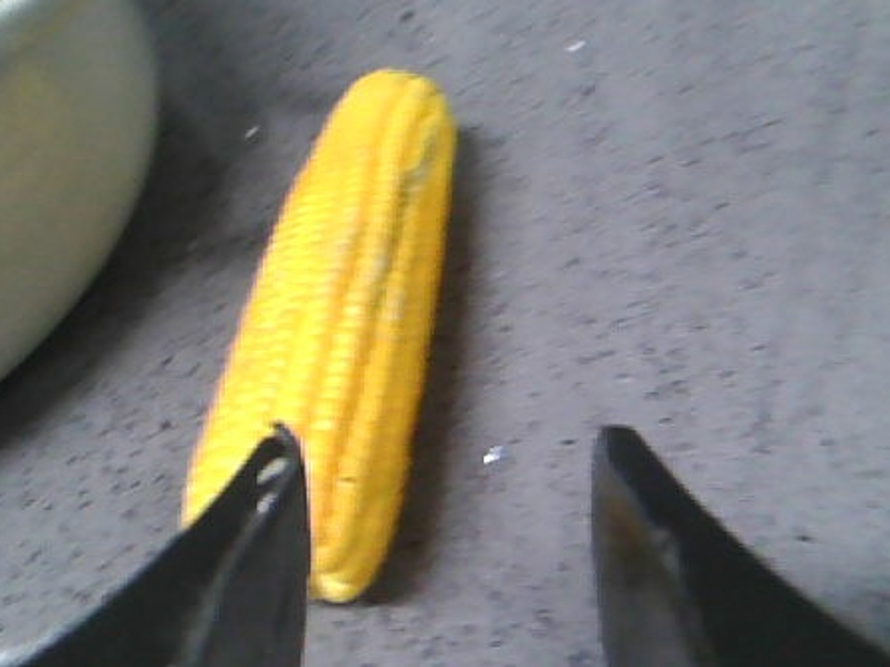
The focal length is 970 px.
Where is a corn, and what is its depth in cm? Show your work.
Position in the image: (327, 359)
Edge pixels: (252, 298), (424, 355)
Span in pixels = sqrt((424 - 252)^2 + (355 - 298)^2) = 181 px
Actual span: about 4.5 cm
Depth = focal length * actual span / span in pixels = 970 * 4.5 / 181 = 24.1 cm
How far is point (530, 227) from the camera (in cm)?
30.0
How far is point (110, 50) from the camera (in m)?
0.276
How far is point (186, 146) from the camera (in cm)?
34.1
